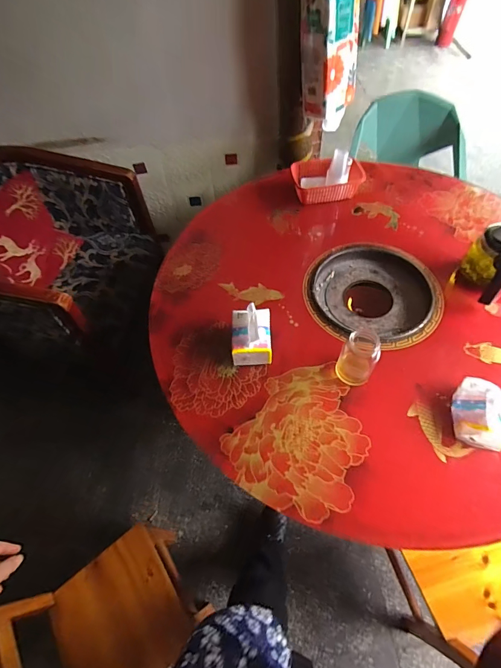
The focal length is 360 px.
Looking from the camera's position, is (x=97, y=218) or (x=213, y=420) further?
(x=97, y=218)

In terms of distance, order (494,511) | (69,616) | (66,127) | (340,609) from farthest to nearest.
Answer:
(66,127), (340,609), (69,616), (494,511)

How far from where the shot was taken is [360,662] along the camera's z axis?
106.4 centimetres

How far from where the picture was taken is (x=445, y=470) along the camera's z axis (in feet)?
2.309

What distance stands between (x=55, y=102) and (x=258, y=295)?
120.6 centimetres

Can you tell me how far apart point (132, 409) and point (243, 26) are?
1.342 meters

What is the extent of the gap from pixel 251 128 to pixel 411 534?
4.532ft

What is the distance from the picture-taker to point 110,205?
147.4cm

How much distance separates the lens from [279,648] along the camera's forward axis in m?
0.617

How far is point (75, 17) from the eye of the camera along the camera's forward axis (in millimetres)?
1271

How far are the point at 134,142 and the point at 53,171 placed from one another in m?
0.343

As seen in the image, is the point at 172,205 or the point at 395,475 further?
the point at 172,205

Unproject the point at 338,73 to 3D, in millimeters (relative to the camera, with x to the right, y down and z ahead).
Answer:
(248, -734, 1011)

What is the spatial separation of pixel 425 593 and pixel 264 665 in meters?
0.551

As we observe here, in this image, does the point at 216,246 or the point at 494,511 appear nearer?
the point at 494,511

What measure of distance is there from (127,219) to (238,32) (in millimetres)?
772

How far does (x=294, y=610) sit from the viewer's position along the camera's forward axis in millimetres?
1114

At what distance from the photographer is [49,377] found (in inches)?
52.60

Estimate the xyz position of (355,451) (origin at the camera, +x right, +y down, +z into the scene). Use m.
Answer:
(0.216, 0.241, 0.736)

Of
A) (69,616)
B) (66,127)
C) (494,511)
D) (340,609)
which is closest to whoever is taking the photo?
(494,511)

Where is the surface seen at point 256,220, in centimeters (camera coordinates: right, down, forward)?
(1.9, -37.6, 119.3)

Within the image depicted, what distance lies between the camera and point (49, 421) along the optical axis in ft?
4.668

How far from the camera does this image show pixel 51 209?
1.518 m
